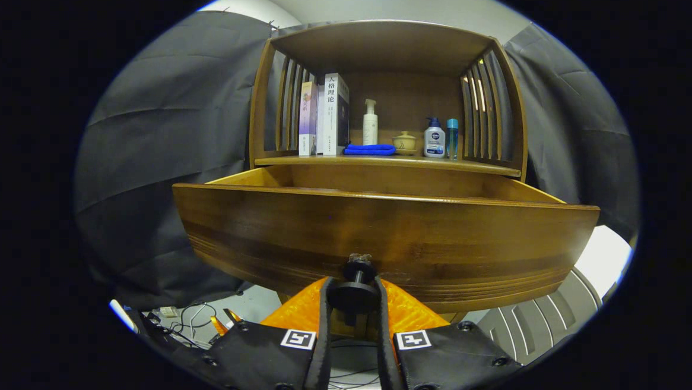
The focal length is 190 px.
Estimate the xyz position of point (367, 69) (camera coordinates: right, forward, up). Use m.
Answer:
(0.065, 0.562, 0.521)

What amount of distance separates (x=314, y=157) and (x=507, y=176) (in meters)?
0.38

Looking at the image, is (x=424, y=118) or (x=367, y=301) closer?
(x=367, y=301)

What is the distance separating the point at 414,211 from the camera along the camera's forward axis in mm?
139

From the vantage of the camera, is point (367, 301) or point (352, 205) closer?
point (367, 301)

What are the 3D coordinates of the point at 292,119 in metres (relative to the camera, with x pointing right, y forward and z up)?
(-0.155, 0.502, 0.245)

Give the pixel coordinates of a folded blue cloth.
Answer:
(370, 150)

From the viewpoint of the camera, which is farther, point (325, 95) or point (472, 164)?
point (325, 95)

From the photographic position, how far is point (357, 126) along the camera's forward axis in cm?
63.5

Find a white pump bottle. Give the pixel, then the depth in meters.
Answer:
[370,123], 0.530 meters

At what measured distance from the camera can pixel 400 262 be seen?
6.07 inches

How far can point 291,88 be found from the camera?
0.46 m

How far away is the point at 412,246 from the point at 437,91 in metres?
0.67

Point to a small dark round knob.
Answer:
[358, 279]

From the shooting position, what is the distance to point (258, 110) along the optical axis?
352 millimetres

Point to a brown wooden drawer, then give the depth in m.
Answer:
(384, 238), 0.150 m

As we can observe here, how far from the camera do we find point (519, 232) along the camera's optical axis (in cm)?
12.2

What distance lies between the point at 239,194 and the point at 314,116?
1.300ft

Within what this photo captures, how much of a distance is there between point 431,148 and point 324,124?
1.017 feet

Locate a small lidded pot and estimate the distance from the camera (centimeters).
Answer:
[403, 143], 52.9 centimeters

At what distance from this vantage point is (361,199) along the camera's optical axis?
0.466 feet

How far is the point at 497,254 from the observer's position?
13.4 cm
